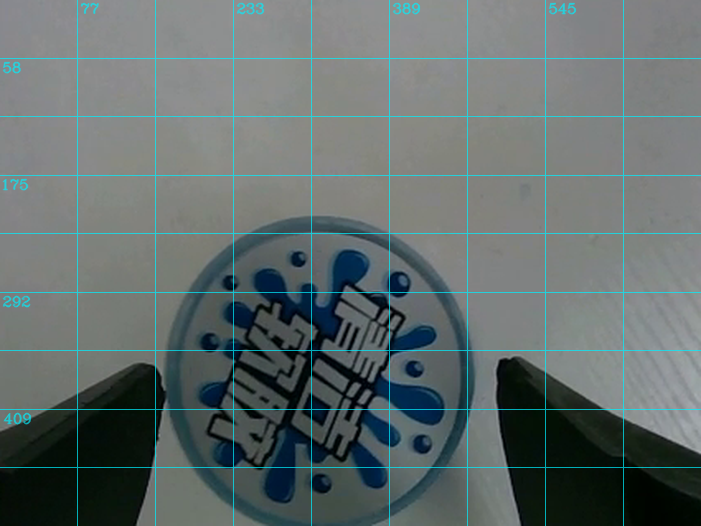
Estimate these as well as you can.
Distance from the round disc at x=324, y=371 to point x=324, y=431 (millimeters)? Looks like 12 mm.
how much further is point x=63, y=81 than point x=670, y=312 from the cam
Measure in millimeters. Roughly 48 mm farther from the camera.
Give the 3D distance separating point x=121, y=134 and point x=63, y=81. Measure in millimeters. roughly 31 mm
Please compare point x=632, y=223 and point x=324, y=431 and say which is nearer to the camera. Point x=324, y=431 is closer.
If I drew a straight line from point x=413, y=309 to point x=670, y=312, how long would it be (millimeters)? Somewhere around 92 mm.
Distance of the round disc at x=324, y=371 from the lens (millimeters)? About 130 mm from the camera.
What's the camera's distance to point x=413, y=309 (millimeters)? 129 mm.
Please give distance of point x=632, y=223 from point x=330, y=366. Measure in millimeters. About 105 mm apart.
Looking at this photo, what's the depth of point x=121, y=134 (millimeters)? Depth: 220 mm.
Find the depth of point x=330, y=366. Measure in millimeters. Point x=330, y=366 sits about 130 mm away.
